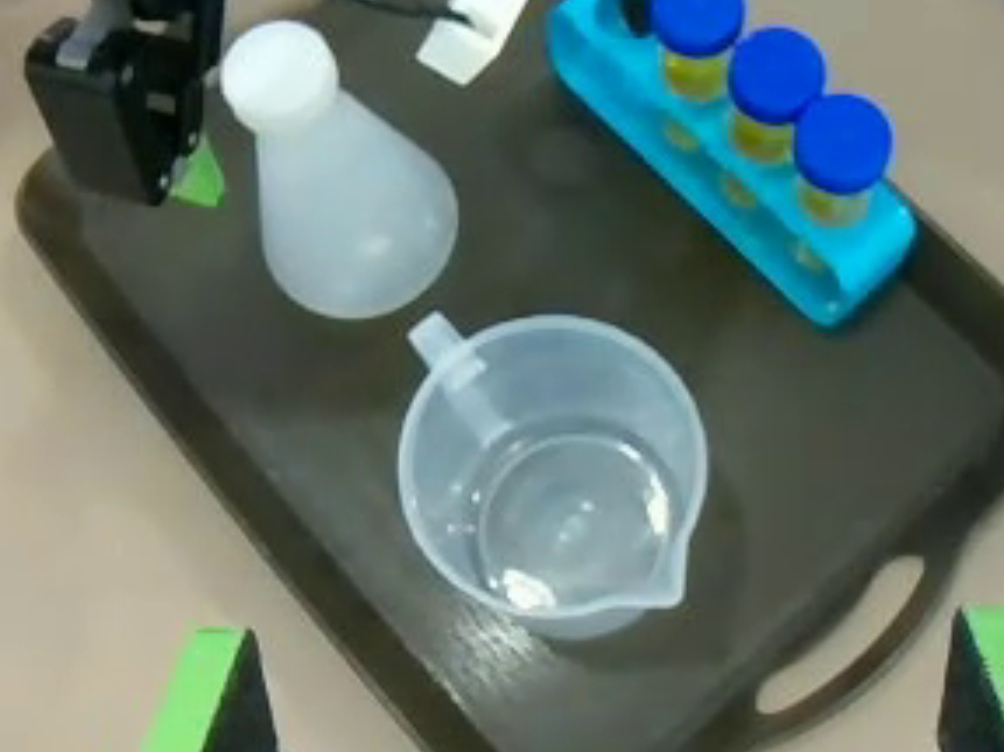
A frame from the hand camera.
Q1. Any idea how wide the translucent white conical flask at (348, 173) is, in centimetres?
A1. I'd put it at 6 cm.

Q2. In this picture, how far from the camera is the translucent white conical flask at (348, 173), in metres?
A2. Around 0.45 m.

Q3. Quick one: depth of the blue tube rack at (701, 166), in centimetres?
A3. 52 cm.

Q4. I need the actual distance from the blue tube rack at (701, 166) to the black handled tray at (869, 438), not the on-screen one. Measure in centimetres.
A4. 13 cm

